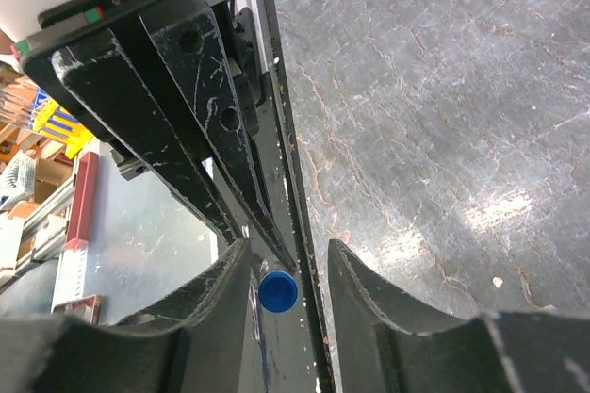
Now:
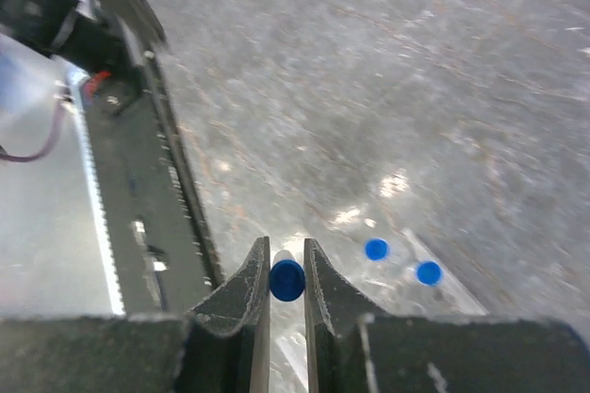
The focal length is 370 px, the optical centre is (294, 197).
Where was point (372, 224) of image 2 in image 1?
[499, 284]
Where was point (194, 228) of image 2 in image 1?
[300, 245]
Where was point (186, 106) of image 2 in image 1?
[306, 118]
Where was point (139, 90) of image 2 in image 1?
[264, 96]
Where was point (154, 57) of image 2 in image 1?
[280, 64]
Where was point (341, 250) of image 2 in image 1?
[456, 305]
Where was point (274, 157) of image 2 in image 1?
[392, 186]
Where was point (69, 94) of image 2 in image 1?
hidden
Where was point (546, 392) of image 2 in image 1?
on the gripper
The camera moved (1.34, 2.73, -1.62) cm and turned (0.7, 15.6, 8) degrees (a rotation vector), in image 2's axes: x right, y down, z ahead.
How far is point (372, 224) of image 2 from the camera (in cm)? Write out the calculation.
Same point in image 1: (499, 284)
Lens distortion: small
Corrected for the turn = (499, 284) rotated by (-0.7, -15.6, -8) degrees = (392, 260)
Disparity in y = 260 - 224 = 36 px
Pixels from centre = 260 - 197 = 63 px
Depth = (focal length * move down - pixels from centre * move ahead) / disparity = (370 * 2.73 - 63 * (-1.62)) / 36 = (1010.1 - (-102.06)) / 36 = 1112.16 / 36 = 30.9 cm
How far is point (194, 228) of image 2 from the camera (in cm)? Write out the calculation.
Same point in image 1: (300, 245)
Lens distortion: small
Corrected for the turn = (300, 245) rotated by (-0.7, -15.6, -8) degrees = (205, 257)
Disparity in y = 257 - 228 = 29 px
Pixels from centre = 257 - 197 = 60 px
Depth = (focal length * move down - pixels from centre * move ahead) / disparity = (370 * 2.73 - 60 * (-1.62)) / 29 = (1010.1 - (-97.2)) / 29 = 1107.3 / 29 = 38.2 cm
